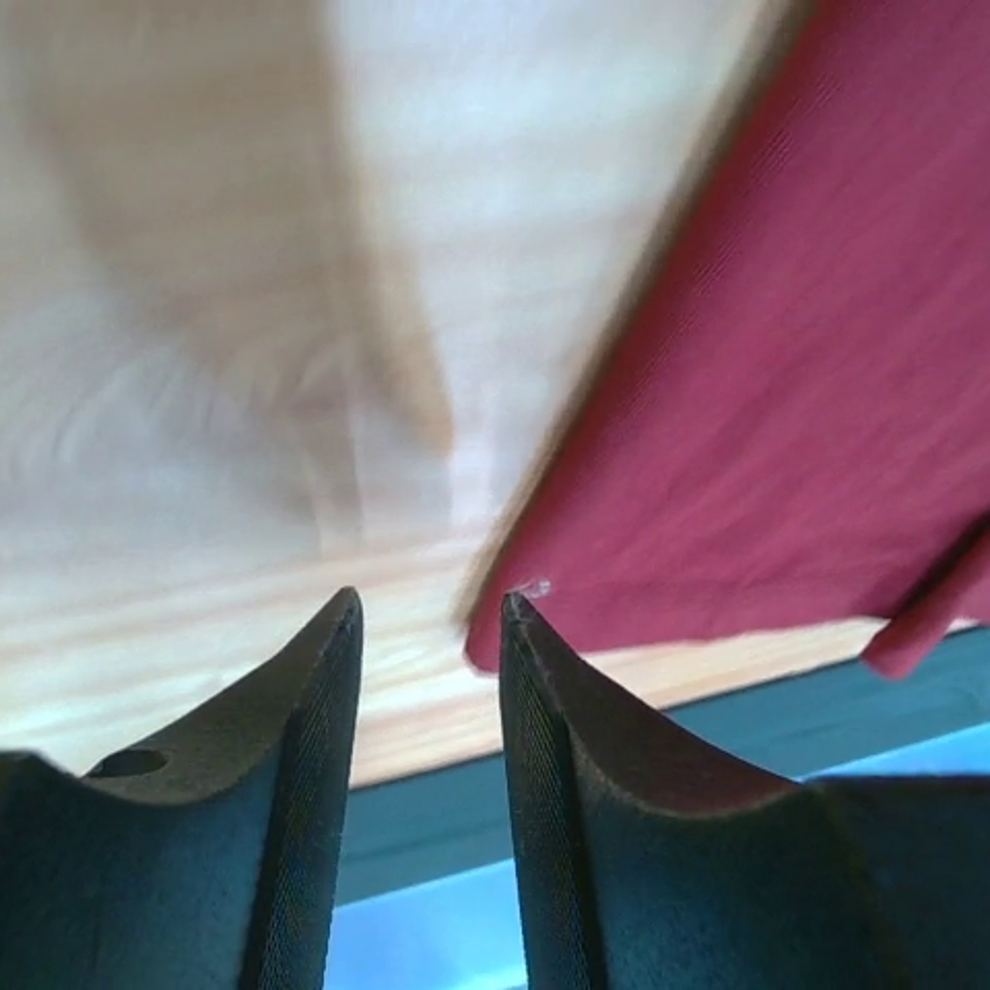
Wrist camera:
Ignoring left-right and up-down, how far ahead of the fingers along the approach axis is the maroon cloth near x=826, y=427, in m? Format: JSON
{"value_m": 0.039}
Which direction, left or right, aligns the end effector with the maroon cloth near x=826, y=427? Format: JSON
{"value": "right"}
